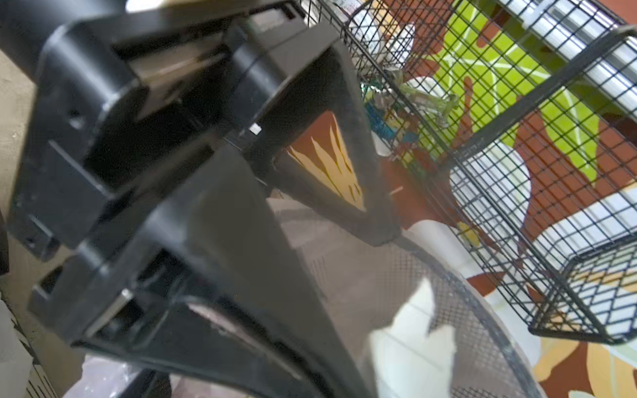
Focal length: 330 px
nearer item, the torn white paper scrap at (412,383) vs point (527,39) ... torn white paper scrap at (412,383)
